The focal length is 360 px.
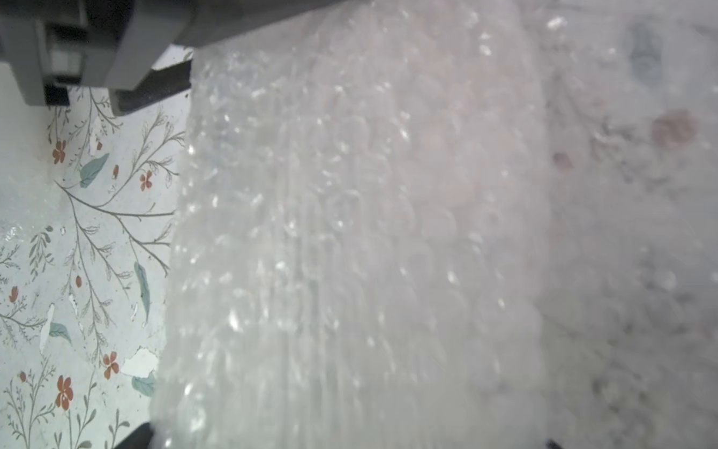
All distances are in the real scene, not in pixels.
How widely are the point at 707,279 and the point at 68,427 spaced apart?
309 millimetres

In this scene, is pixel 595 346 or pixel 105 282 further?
pixel 105 282

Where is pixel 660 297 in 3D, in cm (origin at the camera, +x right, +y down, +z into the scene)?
(9.0, 2.1, 11.2)

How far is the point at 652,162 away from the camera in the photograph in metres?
0.121

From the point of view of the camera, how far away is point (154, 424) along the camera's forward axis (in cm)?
8.0

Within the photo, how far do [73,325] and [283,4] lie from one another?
24.3 centimetres

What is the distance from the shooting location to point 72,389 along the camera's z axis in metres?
0.208

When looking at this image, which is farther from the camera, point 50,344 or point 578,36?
point 50,344

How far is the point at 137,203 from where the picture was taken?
0.217 metres

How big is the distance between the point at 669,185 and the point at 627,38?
0.164 ft

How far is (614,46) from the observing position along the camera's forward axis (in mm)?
132

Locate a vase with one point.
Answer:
(346, 261)

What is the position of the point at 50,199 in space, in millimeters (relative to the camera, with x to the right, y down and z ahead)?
(-232, -18, 257)

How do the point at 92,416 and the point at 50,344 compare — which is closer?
the point at 92,416

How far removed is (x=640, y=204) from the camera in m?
0.119

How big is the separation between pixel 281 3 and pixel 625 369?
13.3 cm

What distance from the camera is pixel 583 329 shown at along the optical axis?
118mm

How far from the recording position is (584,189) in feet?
0.414
